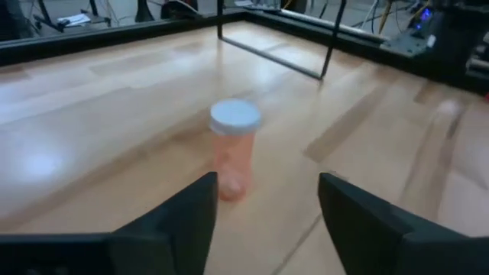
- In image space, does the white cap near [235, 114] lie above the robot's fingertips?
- Yes.
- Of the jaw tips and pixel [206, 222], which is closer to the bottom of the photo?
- Pixel [206, 222] is nearer the bottom of the photo than the jaw tips.
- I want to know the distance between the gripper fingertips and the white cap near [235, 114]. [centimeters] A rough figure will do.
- I estimate 4 centimeters.
